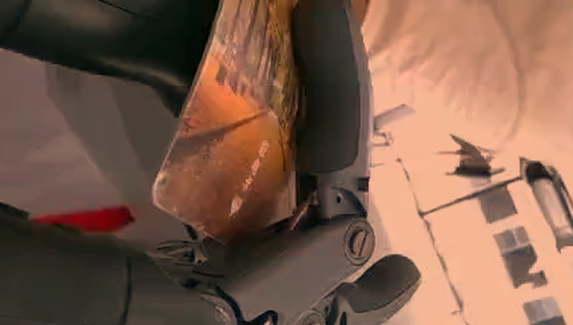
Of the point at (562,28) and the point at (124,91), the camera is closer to the point at (562,28).
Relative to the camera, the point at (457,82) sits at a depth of 68.6 centimeters.
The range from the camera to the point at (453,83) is 68.7 centimeters.
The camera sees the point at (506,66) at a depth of 69.1 centimeters.
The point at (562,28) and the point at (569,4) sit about 2.9 centimeters from each other.
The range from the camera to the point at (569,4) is 66.6 centimeters.
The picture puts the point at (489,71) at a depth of 68.7 centimeters.
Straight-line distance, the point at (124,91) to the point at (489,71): 77.6 centimeters.
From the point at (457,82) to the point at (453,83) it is 0.5 centimeters.
